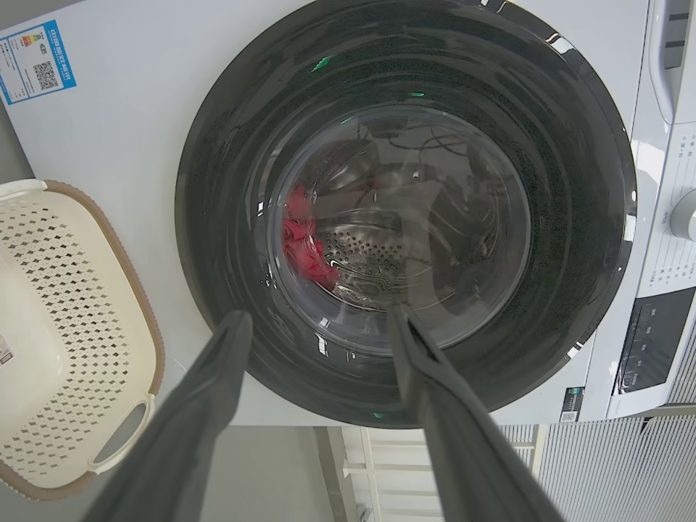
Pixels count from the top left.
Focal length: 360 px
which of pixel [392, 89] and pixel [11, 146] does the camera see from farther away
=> Pixel [11, 146]
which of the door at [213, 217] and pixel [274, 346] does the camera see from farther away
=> Pixel [274, 346]
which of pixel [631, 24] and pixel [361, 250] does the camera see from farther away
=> Pixel [361, 250]
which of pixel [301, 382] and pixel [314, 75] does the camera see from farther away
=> Pixel [301, 382]
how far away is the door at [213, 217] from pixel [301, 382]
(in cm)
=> 23.5 cm
